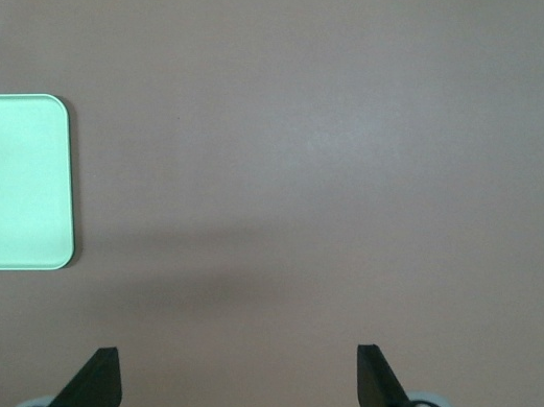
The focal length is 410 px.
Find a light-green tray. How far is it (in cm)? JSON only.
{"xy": [8, 221], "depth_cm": 61.5}
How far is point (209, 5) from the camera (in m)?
0.590
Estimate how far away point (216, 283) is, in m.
0.618
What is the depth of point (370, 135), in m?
0.598
